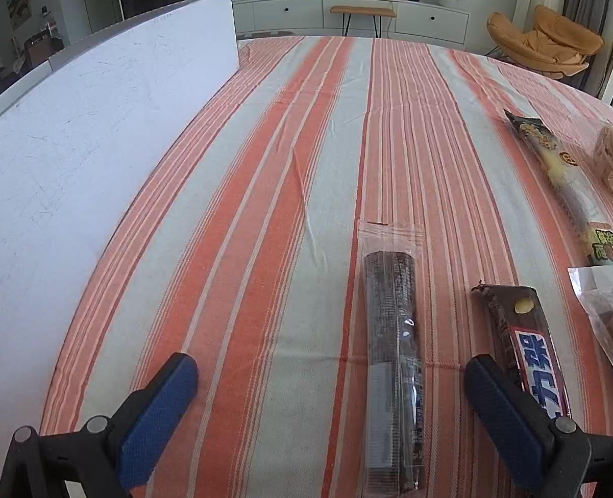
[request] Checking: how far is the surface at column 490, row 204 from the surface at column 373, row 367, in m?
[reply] around 0.122 meters
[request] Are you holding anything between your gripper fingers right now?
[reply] No, your gripper is open and isn't gripping anything.
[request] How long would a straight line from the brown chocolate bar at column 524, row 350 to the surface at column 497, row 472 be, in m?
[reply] around 0.048 meters
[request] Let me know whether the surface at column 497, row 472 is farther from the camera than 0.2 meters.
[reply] no
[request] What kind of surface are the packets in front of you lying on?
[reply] A striped cloth.
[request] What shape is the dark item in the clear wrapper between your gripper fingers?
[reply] It is long and narrow, like a stick or bar.
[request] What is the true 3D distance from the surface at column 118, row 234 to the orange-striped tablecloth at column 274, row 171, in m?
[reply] around 0.101 meters
